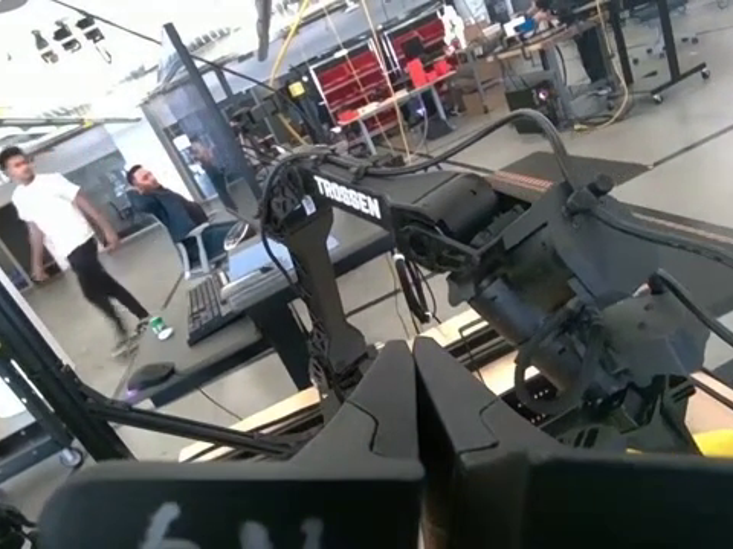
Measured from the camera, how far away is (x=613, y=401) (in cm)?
34.6

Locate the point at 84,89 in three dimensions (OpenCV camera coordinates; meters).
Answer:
(-2.130, -1.401, 3.679)

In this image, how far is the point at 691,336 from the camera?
0.313m

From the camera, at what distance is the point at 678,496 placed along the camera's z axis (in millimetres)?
35

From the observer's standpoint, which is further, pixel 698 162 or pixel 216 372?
pixel 698 162

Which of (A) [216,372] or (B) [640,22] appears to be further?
(B) [640,22]

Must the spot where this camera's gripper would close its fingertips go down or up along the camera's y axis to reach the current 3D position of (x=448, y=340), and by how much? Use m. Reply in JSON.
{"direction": "down", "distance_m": 0.103}

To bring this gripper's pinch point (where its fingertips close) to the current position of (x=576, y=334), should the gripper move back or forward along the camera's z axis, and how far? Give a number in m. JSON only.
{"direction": "forward", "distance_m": 0.233}

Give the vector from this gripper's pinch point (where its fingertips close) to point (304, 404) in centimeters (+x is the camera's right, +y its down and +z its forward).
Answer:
(-12.4, 22.6, 81.7)

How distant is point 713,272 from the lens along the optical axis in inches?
84.90

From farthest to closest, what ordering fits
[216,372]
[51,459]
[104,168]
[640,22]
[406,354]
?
[640,22] > [104,168] > [51,459] > [216,372] > [406,354]

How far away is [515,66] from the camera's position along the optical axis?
461.5cm

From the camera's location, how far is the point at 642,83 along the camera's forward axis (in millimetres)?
4516

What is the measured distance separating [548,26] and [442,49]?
0.990m

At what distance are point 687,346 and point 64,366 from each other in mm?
729

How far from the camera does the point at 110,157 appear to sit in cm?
397.5

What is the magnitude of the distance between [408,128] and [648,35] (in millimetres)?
2369

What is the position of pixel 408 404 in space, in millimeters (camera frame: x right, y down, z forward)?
(6, 20, 74)

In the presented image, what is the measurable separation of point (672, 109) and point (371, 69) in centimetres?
248.6

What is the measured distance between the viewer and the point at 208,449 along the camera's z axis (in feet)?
2.944

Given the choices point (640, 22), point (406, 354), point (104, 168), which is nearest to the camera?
point (406, 354)

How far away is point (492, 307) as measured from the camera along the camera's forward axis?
1.190ft

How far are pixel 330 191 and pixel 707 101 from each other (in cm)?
447.5

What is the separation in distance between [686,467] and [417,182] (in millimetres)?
385

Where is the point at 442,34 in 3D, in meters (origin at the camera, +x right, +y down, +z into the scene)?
(0.669, -2.139, 4.430)

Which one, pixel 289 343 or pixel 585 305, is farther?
pixel 289 343

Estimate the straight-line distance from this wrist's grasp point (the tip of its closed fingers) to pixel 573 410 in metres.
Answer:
0.287
